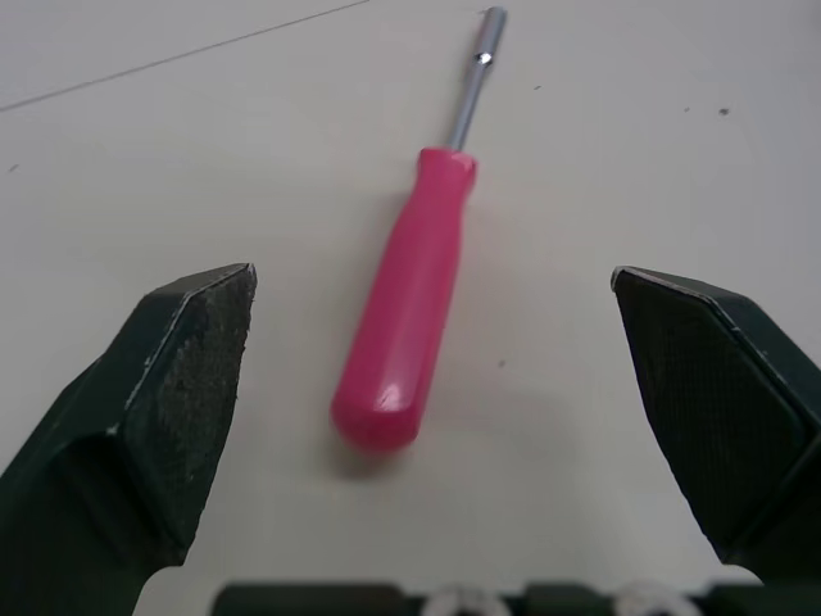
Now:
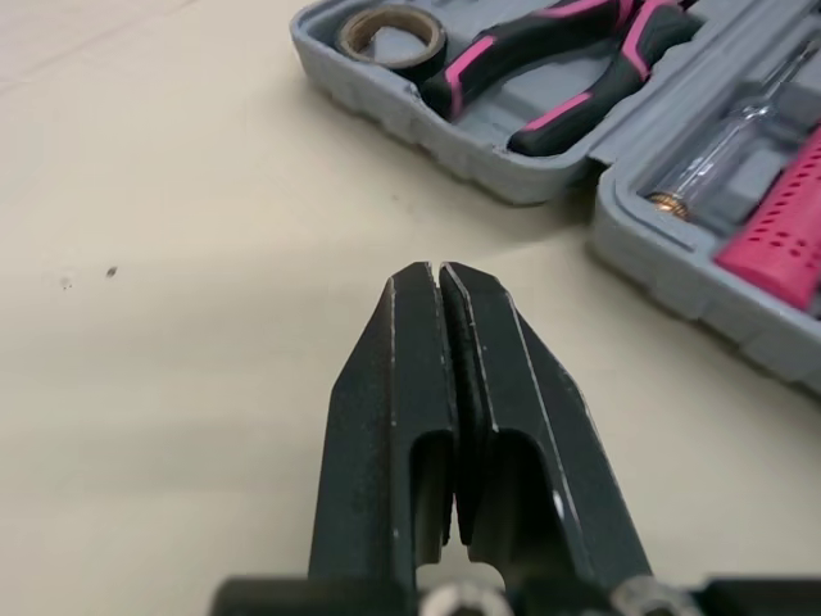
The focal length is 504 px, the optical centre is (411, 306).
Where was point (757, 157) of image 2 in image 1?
out of view
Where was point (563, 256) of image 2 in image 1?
out of view
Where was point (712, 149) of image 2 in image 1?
out of view
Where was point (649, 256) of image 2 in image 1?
out of view
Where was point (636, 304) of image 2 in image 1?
out of view
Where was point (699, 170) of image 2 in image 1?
out of view
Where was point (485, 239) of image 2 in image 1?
out of view
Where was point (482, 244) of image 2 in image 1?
out of view
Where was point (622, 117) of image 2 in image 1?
out of view
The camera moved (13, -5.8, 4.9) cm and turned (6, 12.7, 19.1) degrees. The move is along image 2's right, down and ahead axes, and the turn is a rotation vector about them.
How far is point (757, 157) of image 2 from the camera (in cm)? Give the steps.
Match in image 1: out of view, so can't triangulate
Depth ≈ 16.5 cm
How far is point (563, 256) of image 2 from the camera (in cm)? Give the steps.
Match in image 1: out of view, so can't triangulate
Depth ≈ 15.7 cm
